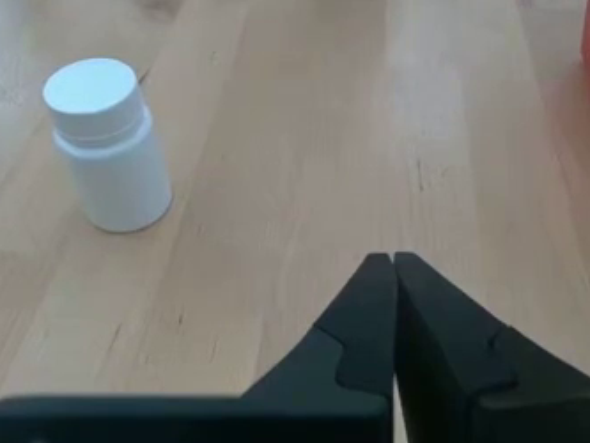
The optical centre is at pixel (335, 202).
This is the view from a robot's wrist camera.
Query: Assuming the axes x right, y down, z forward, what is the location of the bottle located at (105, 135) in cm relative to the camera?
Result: (-9.0, -2.7, 22.8)
